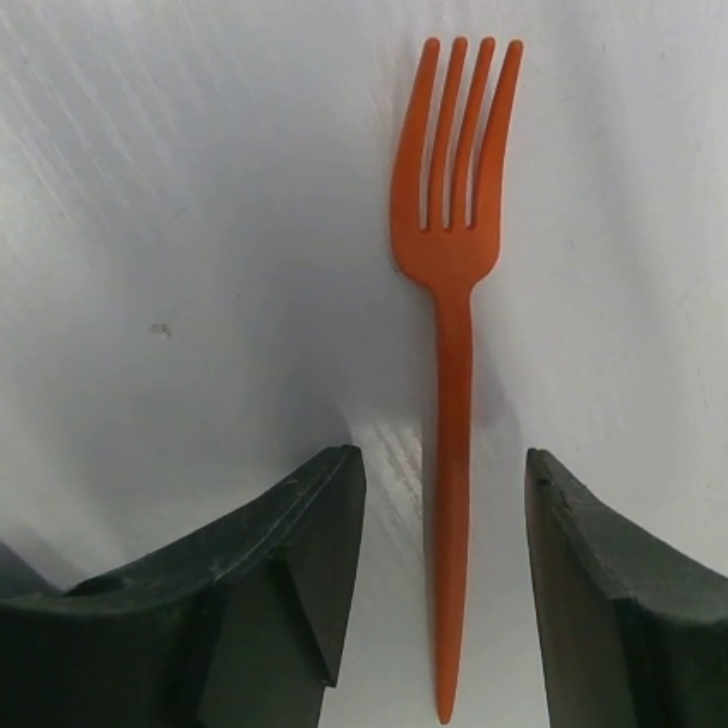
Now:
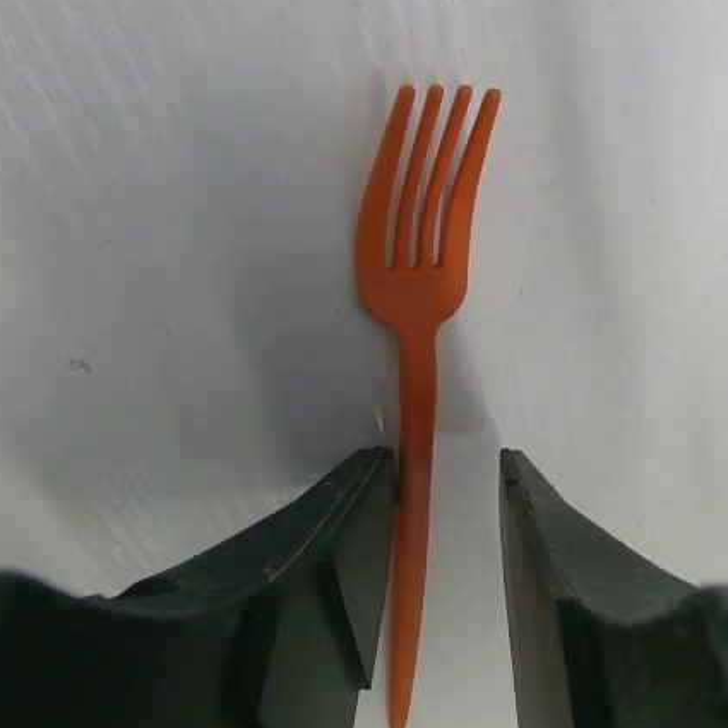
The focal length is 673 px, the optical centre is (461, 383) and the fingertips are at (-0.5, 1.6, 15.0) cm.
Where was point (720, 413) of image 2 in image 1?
out of view
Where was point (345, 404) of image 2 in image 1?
[384, 371]
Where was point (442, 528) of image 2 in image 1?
[482, 509]
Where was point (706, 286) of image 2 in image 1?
out of view
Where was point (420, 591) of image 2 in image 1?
[462, 571]
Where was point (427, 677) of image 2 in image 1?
[471, 661]
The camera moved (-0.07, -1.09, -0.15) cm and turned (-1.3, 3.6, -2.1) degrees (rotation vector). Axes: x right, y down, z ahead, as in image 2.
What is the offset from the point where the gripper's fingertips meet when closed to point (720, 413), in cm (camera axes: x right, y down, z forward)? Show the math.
Match in image 1: out of view, so can't triangulate
Depth: about 18.5 cm
Right of the camera = (x - centre x) * depth / focal length = (720 - 461) * 18.5 / 673 = 7.1 cm
Down from the camera = (y - centre y) * depth / focal length = (413 - 383) * 18.5 / 673 = 0.8 cm
Offset = (right, down, depth) - fingertips = (7.1, 0.8, 18.5) - (-0.5, 1.6, 15.0) = (7.6, -0.8, 3.5) cm
Would the fingertips close on that exact spot? no
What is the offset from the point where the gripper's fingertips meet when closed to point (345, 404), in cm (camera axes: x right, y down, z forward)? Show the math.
Match in image 1: (384, 371)
Lens distortion: small
Corrected for the turn = (384, 371) rotated by (1.3, -3.6, 2.1) degrees = (342, 352)
Disparity in y = 352 - 404 = -52 px
Pixels from centre = 352 - 383 = -31 px
Depth = (focal length * move down - pixels from centre * move ahead) / disparity = (673 * (-1.09) - (-31) * (-0.15)) / (-52) = (-733.57 - 4.65) / (-52) = -738.22 / (-52) = 14.2 cm
Right of the camera = (x - centre x) * depth / focal length = (345 - 461) * 14.2 / 673 = -2.4 cm
Down from the camera = (y - centre y) * depth / focal length = (404 - 383) * 14.2 / 673 = 0.4 cm
Offset = (right, down, depth) - fingertips = (-2.4, 0.4, 14.2) - (-0.5, 1.6, 15.0) = (-1.9, -1.2, -0.8) cm
Would the fingertips close on that exact spot? maybe
